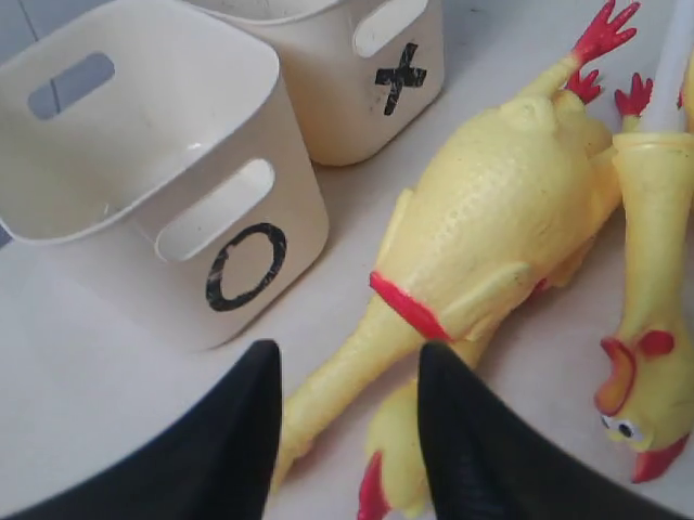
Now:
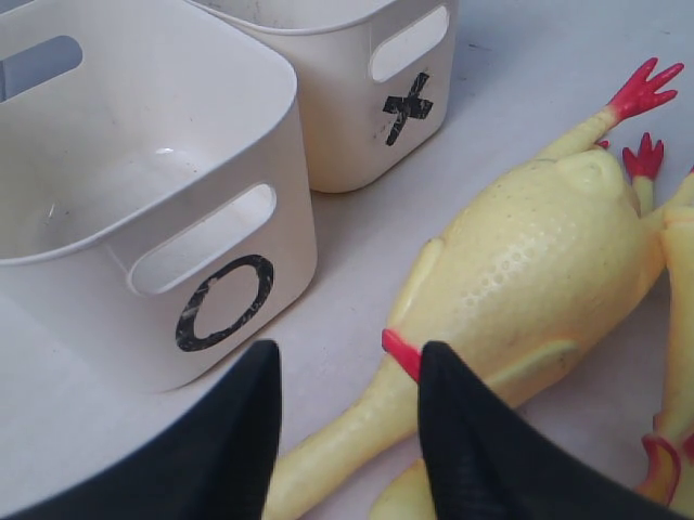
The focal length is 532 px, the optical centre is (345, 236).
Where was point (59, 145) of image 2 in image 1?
[105, 152]
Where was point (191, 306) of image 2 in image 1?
[215, 270]
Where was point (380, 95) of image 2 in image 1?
[370, 70]
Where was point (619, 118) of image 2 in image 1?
[582, 61]
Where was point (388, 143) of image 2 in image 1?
[386, 113]
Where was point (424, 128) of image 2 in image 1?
[423, 95]
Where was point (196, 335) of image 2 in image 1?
[225, 296]
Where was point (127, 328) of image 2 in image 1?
[162, 290]
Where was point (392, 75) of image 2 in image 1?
[378, 49]
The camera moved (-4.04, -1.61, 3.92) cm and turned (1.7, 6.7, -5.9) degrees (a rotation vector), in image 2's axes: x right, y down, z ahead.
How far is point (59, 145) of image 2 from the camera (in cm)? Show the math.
In image 1: (105, 152)
Lens distortion: small
With the camera's turn undone = (105, 152) rotated by (-1.7, -6.7, 5.9) degrees = (37, 135)
Disparity in x = 37 - 59 = -22 px
Pixels from centre = 37 - 345 = -308 px
Depth = (focal length · move right - pixels from centre · move ahead) / disparity = (532 · (-4.04) - (-308) · 3.92) / (-22) = (-2149.28 - (-1207.36)) / (-22) = -941.92 / (-22) = 42.8 cm
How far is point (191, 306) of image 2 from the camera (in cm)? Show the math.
In image 1: (215, 270)
Lens distortion: small
With the camera's turn undone = (215, 270) rotated by (-1.7, -6.7, 5.9) degrees = (143, 270)
Disparity in x = 143 - 191 = -48 px
Pixels from centre = 143 - 345 = -202 px
Depth = (focal length · move right - pixels from centre · move ahead) / disparity = (532 · (-4.04) - (-202) · 3.92) / (-48) = (-2149.28 - (-791.84)) / (-48) = -1357.44 / (-48) = 28.3 cm
